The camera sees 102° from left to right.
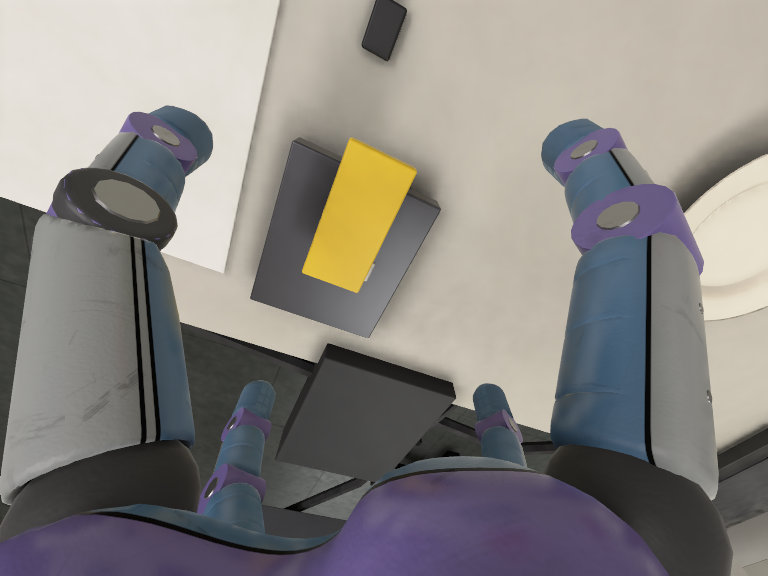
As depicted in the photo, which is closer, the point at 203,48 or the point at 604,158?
the point at 604,158

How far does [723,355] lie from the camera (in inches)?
15.72

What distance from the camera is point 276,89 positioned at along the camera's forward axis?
0.790 feet

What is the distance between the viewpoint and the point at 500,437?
0.560 ft

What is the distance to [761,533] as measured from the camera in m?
1.911

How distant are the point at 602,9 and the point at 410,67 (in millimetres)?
137

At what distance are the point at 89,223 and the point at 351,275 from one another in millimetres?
194

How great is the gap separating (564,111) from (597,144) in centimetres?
19.4

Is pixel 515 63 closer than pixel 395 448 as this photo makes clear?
Yes

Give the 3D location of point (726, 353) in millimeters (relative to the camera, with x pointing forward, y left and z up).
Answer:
(397, -437, -84)

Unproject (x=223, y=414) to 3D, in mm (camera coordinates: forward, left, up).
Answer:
(1683, 868, -684)

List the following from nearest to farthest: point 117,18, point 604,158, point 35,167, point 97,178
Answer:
point 97,178 < point 604,158 < point 117,18 < point 35,167

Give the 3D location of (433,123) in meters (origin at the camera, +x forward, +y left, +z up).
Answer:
(0.254, -0.040, 0.134)

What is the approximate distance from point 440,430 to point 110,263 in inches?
76.34

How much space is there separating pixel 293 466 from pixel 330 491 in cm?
162.0

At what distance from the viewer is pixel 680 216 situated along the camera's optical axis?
6.7cm

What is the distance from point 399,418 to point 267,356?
195 mm

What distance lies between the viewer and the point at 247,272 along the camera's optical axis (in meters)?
0.328

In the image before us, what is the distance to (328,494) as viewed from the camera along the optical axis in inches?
23.86

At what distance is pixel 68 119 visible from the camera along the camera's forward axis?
0.248 meters

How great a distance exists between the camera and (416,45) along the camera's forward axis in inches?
8.93

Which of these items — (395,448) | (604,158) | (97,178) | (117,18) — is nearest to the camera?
(97,178)

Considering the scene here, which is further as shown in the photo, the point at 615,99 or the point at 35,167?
the point at 35,167
